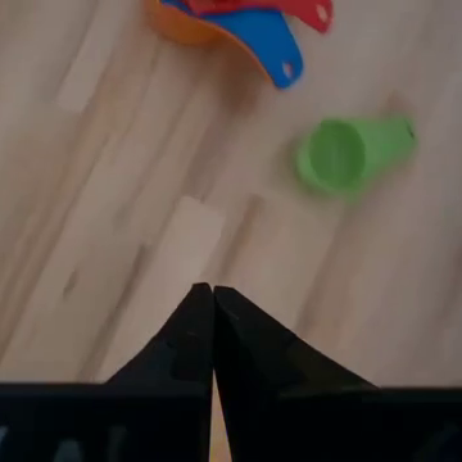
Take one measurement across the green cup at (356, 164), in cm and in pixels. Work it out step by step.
True size ≈ 5.7 cm
Edges: (355, 120), (358, 192)
Size in pixels = √((358 − 355)² + (192 − 120)²) = 72 px
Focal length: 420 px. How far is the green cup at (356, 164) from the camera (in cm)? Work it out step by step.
Distance from the camera = focal length × true size ÷ size in pixels = 420 × 5.7 ÷ 72 = 33.2 cm
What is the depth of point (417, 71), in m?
0.38
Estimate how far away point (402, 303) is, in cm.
37.0
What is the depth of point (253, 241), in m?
0.34
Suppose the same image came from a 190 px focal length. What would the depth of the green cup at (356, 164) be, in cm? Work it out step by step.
Distance from the camera = focal length × true size ÷ size in pixels = 190 × 5.7 ÷ 72 = 15.0 cm
